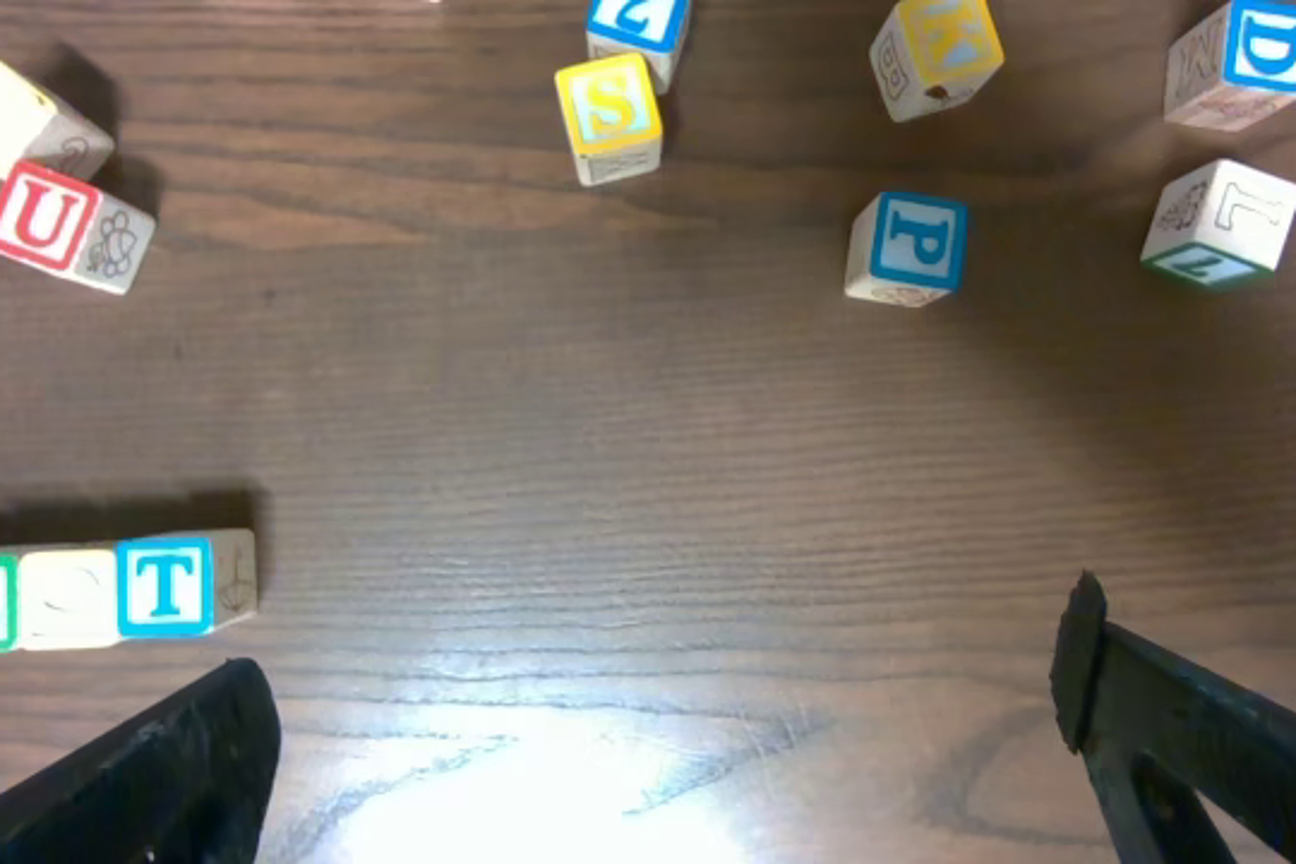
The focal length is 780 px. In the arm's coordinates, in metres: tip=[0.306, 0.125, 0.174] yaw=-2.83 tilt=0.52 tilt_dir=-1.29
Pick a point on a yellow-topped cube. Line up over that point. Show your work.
Yellow-topped cube: pixel (615, 128)
Going straight down, the gripper lands at: (643, 575)
Offset right in the picture ≈ -0.012 m
Offset up in the picture ≈ 0.147 m
Picture right, in the arm's axes = (cos(yaw), sin(yaw)) = (cos(-2.83), sin(-2.83)) = (-0.952, -0.307)
Picture up, in the arm's axes = (-sin(yaw), cos(yaw)) = (0.307, -0.952)
Move = offset right * picture right + offset up * picture up = -0.012 * (-0.952, -0.307) + 0.147 * (0.307, -0.952) = (0.057, -0.136) m
Target = tip + move = (0.306, 0.125) + (0.057, -0.136) = (0.363, -0.011) m
Length of the move = sqrt(0.057^2 + (-0.136)^2) = 0.147 m
Lined up before moving (within 0.02 m)? 0.147 >= 0.02, so no
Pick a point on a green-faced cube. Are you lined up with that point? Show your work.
Green-faced cube: pixel (1227, 207)
Going straight down, the gripper lands at: (643, 575)
Offset right in the picture ≈ 0.193 m
Offset up in the picture ≈ 0.126 m
Picture right, in the arm's axes = (cos(yaw), sin(yaw)) = (cos(-2.83), sin(-2.83)) = (-0.952, -0.307)
Picture up, in the arm's axes = (-sin(yaw), cos(yaw)) = (0.307, -0.952)
Move = offset right * picture right + offset up * picture up = 0.193 * (-0.952, -0.307) + 0.126 * (0.307, -0.952) = (-0.145, -0.179) m
Target = tip + move = (0.306, 0.125) + (-0.145, -0.179) = (0.161, -0.054) m
Length of the move = sqrt((-0.145)^2 + (-0.179)^2) = 0.230 m
Lined up (within 0.02 m)? 0.230 >= 0.02, so no
